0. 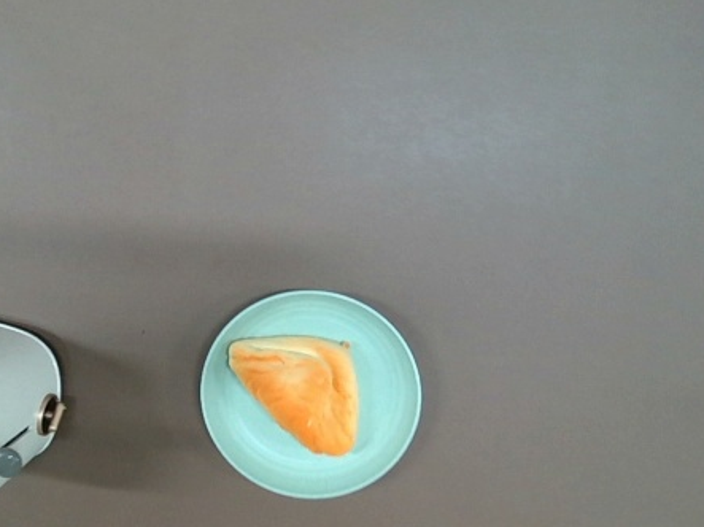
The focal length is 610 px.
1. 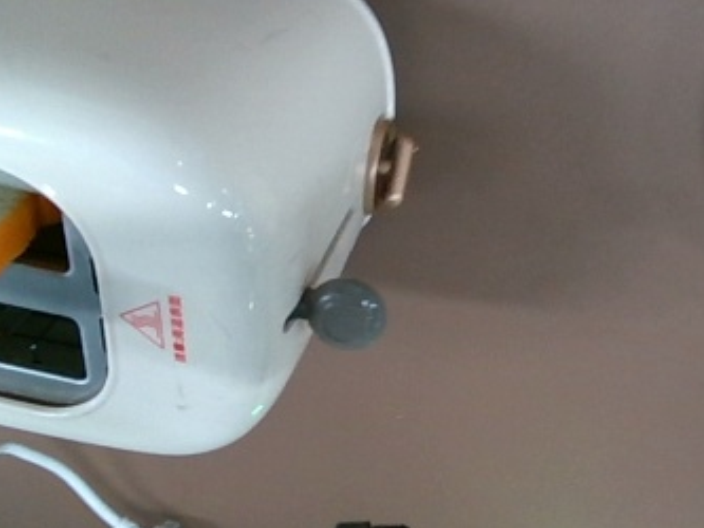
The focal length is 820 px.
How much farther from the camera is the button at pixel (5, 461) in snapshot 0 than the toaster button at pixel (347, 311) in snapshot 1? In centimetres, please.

22.7 centimeters

